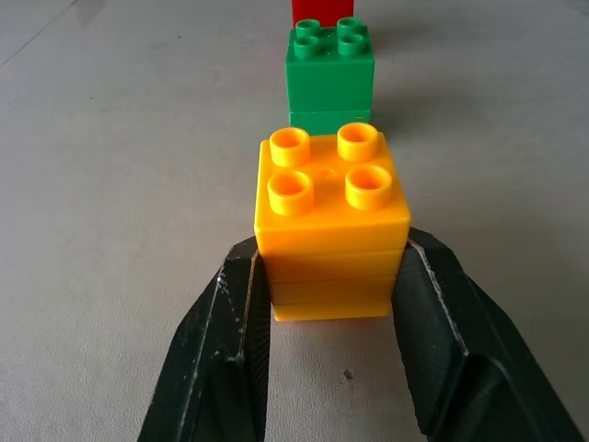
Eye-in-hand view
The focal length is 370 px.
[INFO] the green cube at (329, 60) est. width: 0.03 m
